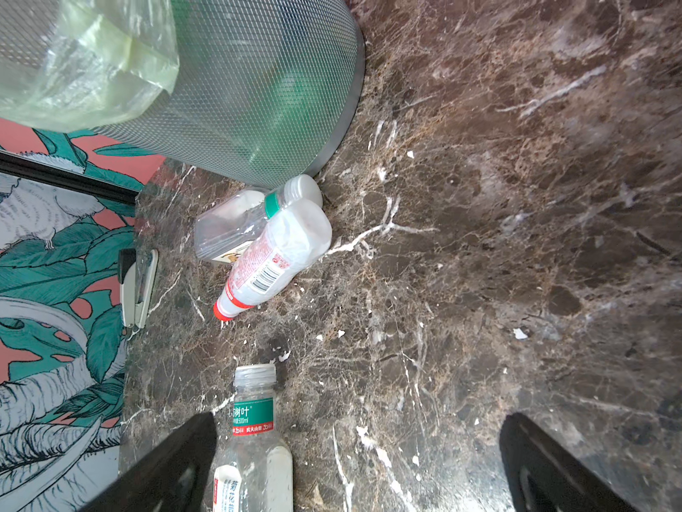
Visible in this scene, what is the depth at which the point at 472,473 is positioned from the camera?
17.9cm

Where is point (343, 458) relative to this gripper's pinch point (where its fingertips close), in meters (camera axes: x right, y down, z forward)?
(-0.002, 0.113, 0.154)

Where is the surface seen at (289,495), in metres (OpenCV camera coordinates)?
(-0.047, 0.207, 0.261)

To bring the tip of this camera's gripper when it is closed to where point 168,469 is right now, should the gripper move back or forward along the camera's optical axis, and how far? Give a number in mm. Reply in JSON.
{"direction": "back", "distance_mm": 18}

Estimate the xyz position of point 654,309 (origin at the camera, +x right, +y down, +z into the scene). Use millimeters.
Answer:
(161, 25, 137)

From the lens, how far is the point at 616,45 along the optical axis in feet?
0.55

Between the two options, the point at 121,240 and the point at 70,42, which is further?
the point at 121,240

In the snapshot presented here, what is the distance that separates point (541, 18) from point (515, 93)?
1.94 inches

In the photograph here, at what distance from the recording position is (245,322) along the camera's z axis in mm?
376

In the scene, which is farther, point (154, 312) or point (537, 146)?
point (154, 312)

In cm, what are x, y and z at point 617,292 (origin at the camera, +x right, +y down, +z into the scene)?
(15.1, 1.9, 14.7)

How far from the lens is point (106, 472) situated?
62.0 centimetres

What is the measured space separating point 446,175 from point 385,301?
108 mm

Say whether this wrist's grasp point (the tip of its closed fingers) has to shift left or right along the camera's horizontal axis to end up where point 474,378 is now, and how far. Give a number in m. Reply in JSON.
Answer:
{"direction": "right", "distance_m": 0.087}

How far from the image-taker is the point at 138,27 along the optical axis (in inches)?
6.58

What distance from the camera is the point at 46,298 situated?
64.7cm

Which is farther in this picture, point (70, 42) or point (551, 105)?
point (551, 105)

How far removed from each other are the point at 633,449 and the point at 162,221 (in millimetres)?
750

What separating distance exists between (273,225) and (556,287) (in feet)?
0.70

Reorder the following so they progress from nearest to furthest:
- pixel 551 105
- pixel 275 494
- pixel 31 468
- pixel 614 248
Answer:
pixel 614 248, pixel 551 105, pixel 275 494, pixel 31 468

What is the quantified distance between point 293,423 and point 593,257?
0.940ft

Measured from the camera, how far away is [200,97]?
0.722 ft

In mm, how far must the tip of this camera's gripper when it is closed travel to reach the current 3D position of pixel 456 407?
133

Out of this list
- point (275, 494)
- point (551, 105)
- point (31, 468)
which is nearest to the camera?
point (551, 105)

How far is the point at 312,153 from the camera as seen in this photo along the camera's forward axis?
0.30 metres

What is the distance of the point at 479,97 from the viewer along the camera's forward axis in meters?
0.22

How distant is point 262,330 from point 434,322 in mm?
219
